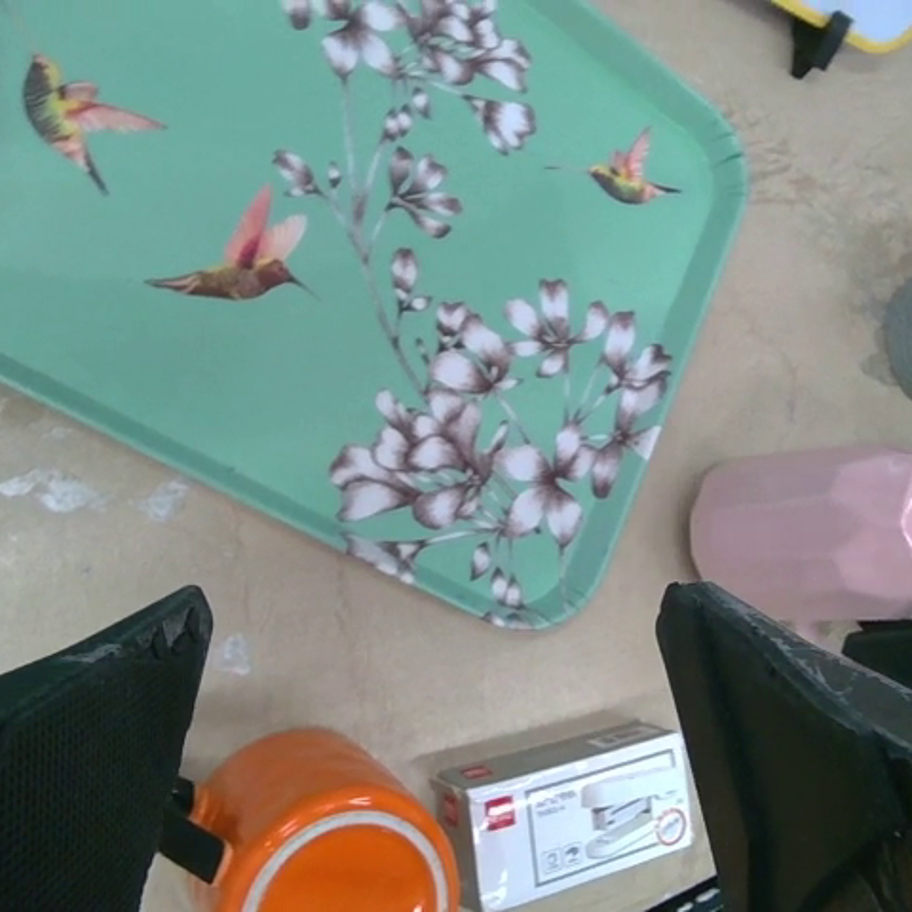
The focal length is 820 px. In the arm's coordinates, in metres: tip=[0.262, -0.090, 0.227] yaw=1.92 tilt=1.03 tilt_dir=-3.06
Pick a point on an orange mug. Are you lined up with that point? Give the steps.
Orange mug: pixel (333, 840)
Going straight down, the gripper lands at: (264, 590)
Error right in the image ≈ 0.013 m
Error up in the image ≈ -0.079 m
Image right, in the arm's axes = (cos(yaw), sin(yaw)) = (cos(1.92), sin(1.92)) = (-0.342, 0.940)
Image up, in the arm's axes = (-sin(yaw), cos(yaw)) = (-0.940, -0.342)
Move = error right × image right + error up × image up = 0.013 × (-0.342, 0.940) + (-0.079) × (-0.940, -0.342) = (0.070, 0.039) m
Goal = tip + move = (0.262, -0.090) + (0.070, 0.039) = (0.332, -0.051) m
Length of the move = √(0.070² + 0.039²) = 0.080 m
Lined up (within 0.02 m)? 0.080 ≥ 0.02, so no
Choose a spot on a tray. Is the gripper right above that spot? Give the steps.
Tray: pixel (329, 266)
Going straight down, the gripper lands at: (264, 590)
Error right in the image ≈ 0.021 m
Error up in the image ≈ 0.141 m
Image right, in the arm's axes = (cos(yaw), sin(yaw)) = (cos(1.92), sin(1.92)) = (-0.342, 0.940)
Image up, in the arm's axes = (-sin(yaw), cos(yaw)) = (-0.940, -0.342)
Move = error right × image right + error up × image up = 0.021 × (-0.342, 0.940) + 0.141 × (-0.940, -0.342) = (-0.140, -0.028) m
Goal = tip + move = (0.262, -0.090) + (-0.140, -0.028) = (0.122, -0.118) m
Length of the move = √((-0.140)² + (-0.028)²) = 0.143 m
Lined up (within 0.02 m)? 0.143 ≥ 0.02, so no
